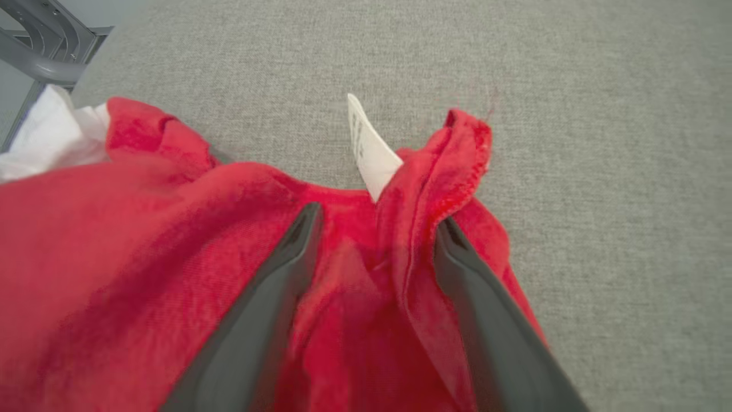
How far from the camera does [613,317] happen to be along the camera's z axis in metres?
0.096

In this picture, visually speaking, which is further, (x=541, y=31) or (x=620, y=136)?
(x=541, y=31)

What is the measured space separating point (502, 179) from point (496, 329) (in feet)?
0.228

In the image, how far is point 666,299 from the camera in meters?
0.096

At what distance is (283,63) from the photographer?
14.5cm

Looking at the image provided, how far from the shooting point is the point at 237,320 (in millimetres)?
62

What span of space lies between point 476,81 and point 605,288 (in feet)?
0.332

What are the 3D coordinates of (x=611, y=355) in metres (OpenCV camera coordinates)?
(0.086, 0.055, 0.092)

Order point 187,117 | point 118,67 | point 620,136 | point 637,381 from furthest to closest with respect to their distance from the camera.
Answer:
point 118,67, point 187,117, point 620,136, point 637,381

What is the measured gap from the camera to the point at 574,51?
13.5 cm

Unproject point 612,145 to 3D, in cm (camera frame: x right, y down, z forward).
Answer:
(10.6, -2.2, 11.6)

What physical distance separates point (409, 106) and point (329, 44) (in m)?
0.058

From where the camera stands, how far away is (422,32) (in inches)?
5.73

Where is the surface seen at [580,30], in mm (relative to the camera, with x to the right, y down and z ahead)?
(112, -87, 140)

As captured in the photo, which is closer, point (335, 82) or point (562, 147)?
point (562, 147)

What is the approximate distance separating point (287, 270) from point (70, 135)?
0.293ft

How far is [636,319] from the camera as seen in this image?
9.5 centimetres

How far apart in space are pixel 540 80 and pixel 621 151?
4.7cm

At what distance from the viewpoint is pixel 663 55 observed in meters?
0.131

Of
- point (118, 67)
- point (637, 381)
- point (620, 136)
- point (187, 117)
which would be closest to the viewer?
point (637, 381)

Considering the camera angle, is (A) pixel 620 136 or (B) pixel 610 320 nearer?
(B) pixel 610 320

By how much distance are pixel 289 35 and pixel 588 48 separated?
157mm

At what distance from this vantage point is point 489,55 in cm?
13.7
